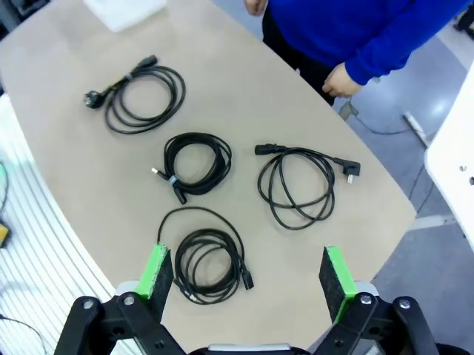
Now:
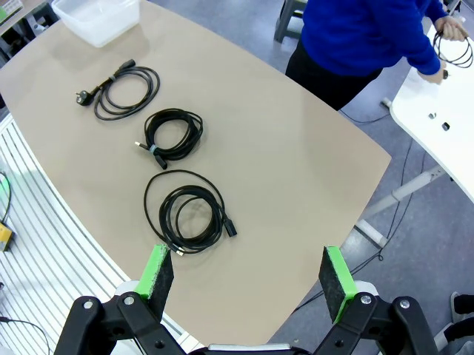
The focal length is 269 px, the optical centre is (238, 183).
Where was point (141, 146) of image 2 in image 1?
[158, 173]
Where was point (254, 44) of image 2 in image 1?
hidden
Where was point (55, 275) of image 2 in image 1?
[54, 283]
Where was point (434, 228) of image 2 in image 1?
[430, 252]
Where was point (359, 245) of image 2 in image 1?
hidden
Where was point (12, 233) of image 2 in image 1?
[8, 231]
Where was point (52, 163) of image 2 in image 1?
[54, 175]
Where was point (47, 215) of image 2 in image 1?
[47, 218]
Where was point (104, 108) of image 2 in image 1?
[117, 116]
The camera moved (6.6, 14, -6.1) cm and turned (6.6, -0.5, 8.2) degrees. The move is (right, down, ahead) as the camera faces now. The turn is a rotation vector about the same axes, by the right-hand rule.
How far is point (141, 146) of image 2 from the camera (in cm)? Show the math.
Match in image 1: (158, 173)
Lens distortion: too large to triangulate
Depth by eye ≈ 55.0 cm
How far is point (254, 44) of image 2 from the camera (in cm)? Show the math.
Match in image 1: hidden, so can't triangulate
Depth by eye ≈ 192.3 cm
